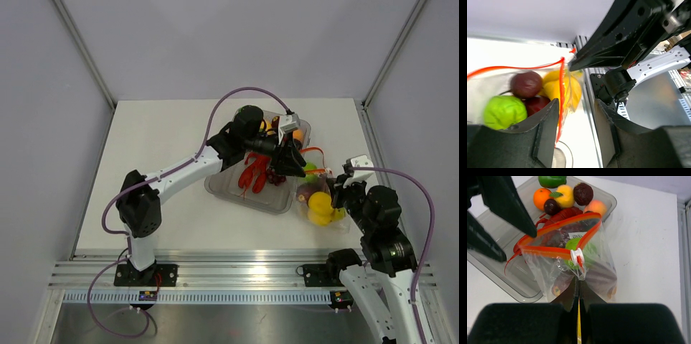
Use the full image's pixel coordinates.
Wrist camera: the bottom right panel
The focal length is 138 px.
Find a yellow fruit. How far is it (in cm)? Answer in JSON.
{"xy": [565, 195], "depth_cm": 45.5}
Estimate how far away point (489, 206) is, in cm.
15.2
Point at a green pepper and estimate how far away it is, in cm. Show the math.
Position in the image: (552, 181)
Edges: (539, 182), (566, 182)
Span in pixels = 566 - 539 = 27 px
Physical span ≈ 9.2 cm
Depth = focal length * physical span / span in pixels = 138 * 9.2 / 27 = 47.0 cm
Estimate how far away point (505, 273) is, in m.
0.412
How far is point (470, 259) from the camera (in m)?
0.338
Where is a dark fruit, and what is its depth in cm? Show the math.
Position in the image: (584, 193)
Edges: (573, 194), (593, 194)
Span in pixels = 593 - 573 = 20 px
Physical span ≈ 6.5 cm
Depth = focal length * physical span / span in pixels = 138 * 6.5 / 20 = 44.9 cm
